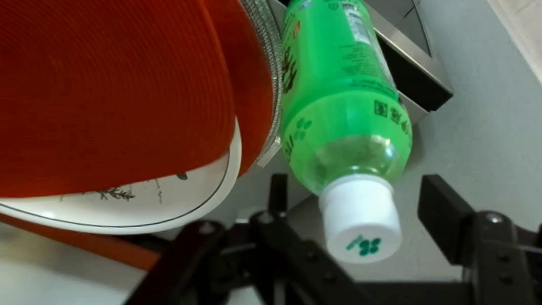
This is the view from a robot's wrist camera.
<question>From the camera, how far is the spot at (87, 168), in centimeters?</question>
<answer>That's 36.8 cm.</answer>
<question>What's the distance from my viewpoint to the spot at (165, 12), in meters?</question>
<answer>0.215 m from the camera.</answer>
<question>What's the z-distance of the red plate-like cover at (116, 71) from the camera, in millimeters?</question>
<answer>264 mm from the camera.</answer>
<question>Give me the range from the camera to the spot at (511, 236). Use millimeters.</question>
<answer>That's 108 mm.</answer>
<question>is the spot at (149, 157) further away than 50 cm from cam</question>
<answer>nope</answer>
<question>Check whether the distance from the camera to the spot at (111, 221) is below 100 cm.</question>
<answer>yep</answer>
